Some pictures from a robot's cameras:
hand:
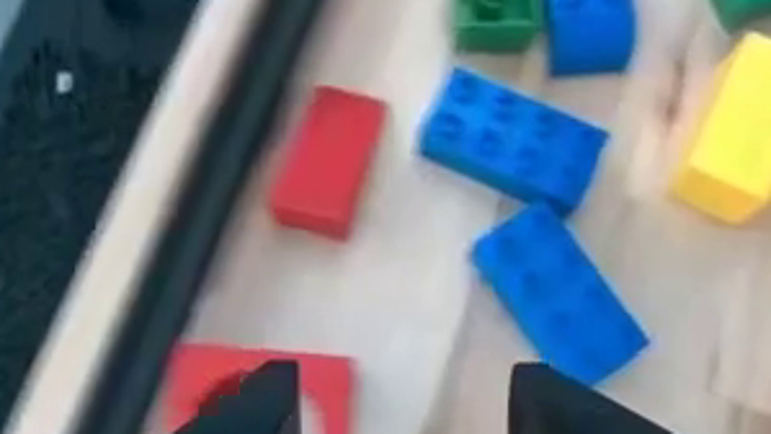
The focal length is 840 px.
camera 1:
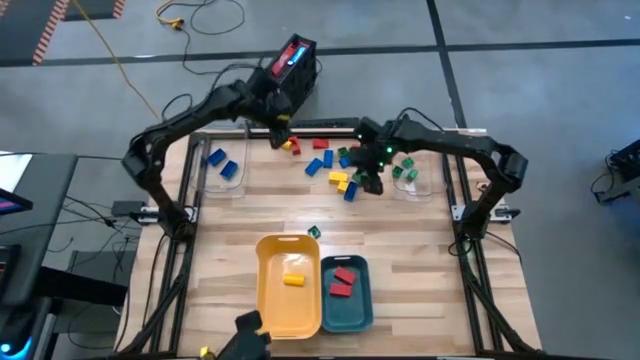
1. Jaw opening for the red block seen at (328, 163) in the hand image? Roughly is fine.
It's about 33 mm across.
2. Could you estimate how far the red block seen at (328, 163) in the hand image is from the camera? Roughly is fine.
Close to 311 mm.
